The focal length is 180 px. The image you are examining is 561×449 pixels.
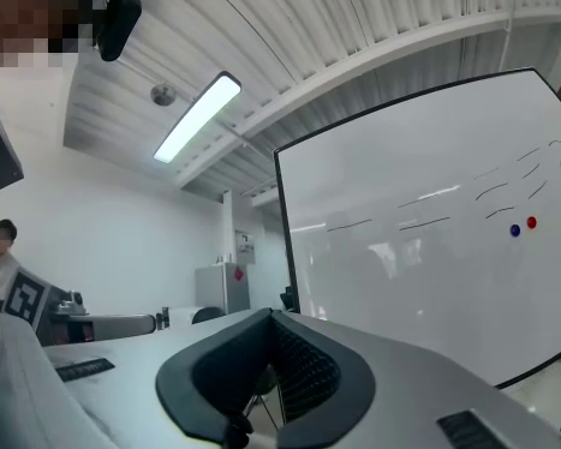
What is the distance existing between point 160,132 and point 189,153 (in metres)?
0.517

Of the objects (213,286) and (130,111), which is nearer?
(130,111)

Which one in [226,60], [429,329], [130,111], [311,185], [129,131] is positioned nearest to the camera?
[429,329]

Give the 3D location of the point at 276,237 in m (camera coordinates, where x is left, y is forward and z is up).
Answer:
(0.088, 4.452, -0.311)

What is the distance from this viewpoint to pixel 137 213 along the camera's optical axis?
2.106 meters

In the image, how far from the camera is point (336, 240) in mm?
522

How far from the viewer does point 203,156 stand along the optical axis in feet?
7.574

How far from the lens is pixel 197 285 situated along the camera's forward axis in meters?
2.474

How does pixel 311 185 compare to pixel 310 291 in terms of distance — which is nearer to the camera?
pixel 310 291

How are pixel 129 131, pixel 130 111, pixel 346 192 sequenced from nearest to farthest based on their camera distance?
pixel 346 192 < pixel 130 111 < pixel 129 131

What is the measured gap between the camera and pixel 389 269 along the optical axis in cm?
43.6

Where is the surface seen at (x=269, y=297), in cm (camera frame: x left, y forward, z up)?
(21.3, 356.9, -147.6)

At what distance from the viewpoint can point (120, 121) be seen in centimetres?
151.4

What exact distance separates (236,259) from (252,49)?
2930 mm

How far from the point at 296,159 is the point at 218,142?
1.936m

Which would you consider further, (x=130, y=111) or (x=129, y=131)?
(x=129, y=131)

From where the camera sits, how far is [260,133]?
2.234 meters

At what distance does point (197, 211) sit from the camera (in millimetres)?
2965

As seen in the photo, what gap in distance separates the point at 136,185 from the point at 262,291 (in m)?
2.829

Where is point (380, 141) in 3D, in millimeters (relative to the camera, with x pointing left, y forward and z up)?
(-324, 515, 265)

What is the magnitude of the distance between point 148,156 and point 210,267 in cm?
184.3

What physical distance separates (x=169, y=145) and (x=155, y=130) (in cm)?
60.3

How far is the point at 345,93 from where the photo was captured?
174.9cm
